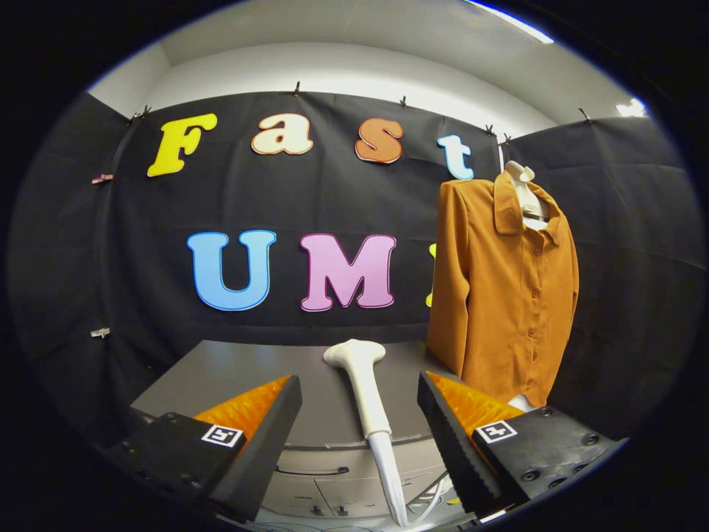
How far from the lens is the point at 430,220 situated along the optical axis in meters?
1.003

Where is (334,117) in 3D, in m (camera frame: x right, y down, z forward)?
(-0.087, -0.735, 0.856)

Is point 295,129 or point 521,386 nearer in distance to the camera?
point 521,386

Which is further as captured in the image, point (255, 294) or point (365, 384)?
point (255, 294)

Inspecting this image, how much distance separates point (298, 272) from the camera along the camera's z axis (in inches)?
33.66

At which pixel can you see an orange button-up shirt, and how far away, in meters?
(505, 288), 0.405 meters

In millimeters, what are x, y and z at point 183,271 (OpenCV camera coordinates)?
(-625, 15, 725)

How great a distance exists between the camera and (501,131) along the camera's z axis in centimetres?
115.8

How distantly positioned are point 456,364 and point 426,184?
0.887 m

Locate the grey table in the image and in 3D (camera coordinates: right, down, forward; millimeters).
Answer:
(235, 377), at (-212, 224, 348)

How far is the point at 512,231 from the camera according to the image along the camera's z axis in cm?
40.0

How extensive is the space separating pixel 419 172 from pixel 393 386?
3.188 ft

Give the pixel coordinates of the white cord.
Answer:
(432,502)

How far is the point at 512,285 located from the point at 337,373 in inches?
15.43

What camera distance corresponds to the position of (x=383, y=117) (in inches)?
36.07

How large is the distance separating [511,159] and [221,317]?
5.849ft

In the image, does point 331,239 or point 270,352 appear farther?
point 331,239

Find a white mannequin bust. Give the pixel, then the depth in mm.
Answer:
(522, 185), 442 mm

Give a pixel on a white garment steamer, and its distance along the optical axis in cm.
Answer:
(363, 383), 30.6 cm

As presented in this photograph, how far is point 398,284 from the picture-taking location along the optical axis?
963 mm

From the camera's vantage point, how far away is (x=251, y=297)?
809mm

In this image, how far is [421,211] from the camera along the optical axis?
98.8cm
